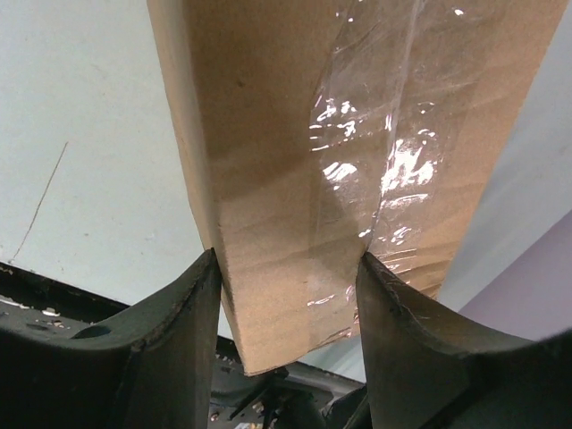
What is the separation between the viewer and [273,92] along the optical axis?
86 millimetres

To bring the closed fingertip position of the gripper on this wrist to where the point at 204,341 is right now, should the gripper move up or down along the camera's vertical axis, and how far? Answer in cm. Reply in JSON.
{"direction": "down", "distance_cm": 1.9}

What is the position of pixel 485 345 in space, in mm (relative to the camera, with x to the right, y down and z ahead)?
(32, 21, 61)

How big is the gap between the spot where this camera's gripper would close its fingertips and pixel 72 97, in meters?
0.121

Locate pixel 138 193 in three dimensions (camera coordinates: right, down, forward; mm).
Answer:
(-82, -12, 217)

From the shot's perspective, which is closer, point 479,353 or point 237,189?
point 479,353

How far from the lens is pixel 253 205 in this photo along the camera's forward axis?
10.5cm

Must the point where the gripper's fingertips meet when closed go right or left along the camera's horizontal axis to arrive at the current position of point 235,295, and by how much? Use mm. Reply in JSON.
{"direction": "left", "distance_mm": 20}

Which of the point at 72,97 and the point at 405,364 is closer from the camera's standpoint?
the point at 405,364

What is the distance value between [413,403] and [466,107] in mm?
83

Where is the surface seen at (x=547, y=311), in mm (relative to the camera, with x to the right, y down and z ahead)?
(471, 174, 669)

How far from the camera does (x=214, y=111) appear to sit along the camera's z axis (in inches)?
3.29

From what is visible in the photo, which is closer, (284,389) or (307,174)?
(307,174)

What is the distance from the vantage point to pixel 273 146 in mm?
95

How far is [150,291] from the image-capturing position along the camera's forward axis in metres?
0.268

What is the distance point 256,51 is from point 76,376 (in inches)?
2.54

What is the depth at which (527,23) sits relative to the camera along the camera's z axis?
9.9 cm

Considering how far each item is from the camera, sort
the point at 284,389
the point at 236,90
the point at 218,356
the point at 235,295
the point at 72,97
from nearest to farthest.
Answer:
the point at 236,90, the point at 235,295, the point at 72,97, the point at 218,356, the point at 284,389

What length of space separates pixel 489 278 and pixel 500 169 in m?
0.324

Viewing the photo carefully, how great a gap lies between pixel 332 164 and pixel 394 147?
2.0 cm

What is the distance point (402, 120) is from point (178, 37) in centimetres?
6.2

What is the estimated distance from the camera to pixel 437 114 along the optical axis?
0.108m

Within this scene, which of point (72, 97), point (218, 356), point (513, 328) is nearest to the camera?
point (72, 97)

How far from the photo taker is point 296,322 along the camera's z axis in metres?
0.156

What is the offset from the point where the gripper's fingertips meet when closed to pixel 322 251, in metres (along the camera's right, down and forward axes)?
(0.010, -0.005, -0.019)

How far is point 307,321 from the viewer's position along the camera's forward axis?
15.9 centimetres

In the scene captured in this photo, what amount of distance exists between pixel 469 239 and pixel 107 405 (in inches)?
20.94
